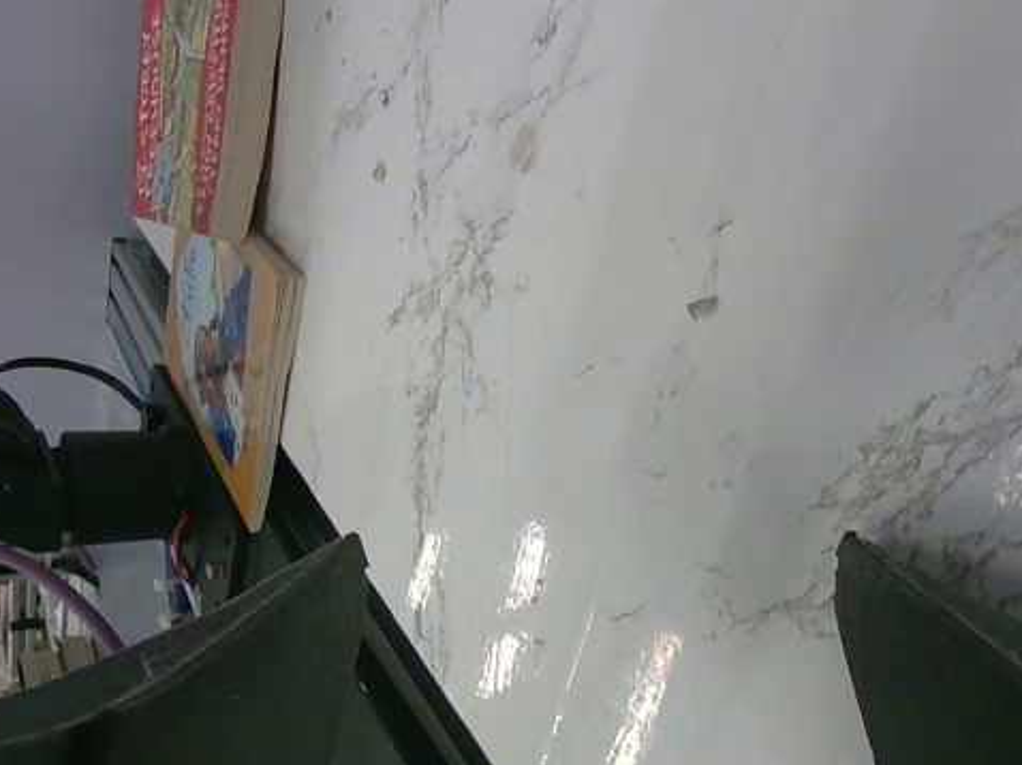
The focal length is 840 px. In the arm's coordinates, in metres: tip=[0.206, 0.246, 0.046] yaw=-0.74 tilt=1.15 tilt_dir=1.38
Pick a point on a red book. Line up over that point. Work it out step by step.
Red book: at (214, 20)
Where the gripper would land: (741, 546)
Offset right in the image ≈ -0.294 m
Offset up in the image ≈ 0.227 m
Image right, in the arm's axes = (cos(yaw), sin(yaw)) = (cos(-0.74), sin(-0.74)) = (0.738, -0.674)
Image up, in the arm's axes = (-sin(yaw), cos(yaw)) = (0.674, 0.738)
Move = offset right × image right + offset up × image up = -0.294 × (0.738, -0.674) + 0.227 × (0.674, 0.738) = (-0.064, 0.366) m
New position = tip + move = (0.206, 0.246) + (-0.064, 0.366) = (0.142, 0.612) m
Length of the move = √((-0.064)² + 0.366²) = 0.372 m
Lined up already (within 0.02 m)? 0.372 ≥ 0.02, so no
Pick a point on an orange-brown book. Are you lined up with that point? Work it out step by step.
Orange-brown book: at (234, 319)
Where the gripper would land: (741, 546)
Offset right in the image ≈ -0.313 m
Offset up in the image ≈ 0.091 m
Image right, in the arm's axes = (cos(yaw), sin(yaw)) = (cos(-0.74), sin(-0.74)) = (0.738, -0.674)
Image up, in the arm's axes = (-sin(yaw), cos(yaw)) = (0.674, 0.738)
Move = offset right × image right + offset up × image up = -0.313 × (0.738, -0.674) + 0.091 × (0.674, 0.738) = (-0.170, 0.278) m
New position = tip + move = (0.206, 0.246) + (-0.170, 0.278) = (0.036, 0.524) m
Length of the move = √((-0.170)² + 0.278²) = 0.326 m
Lined up (within 0.02 m)? 0.326 ≥ 0.02, so no
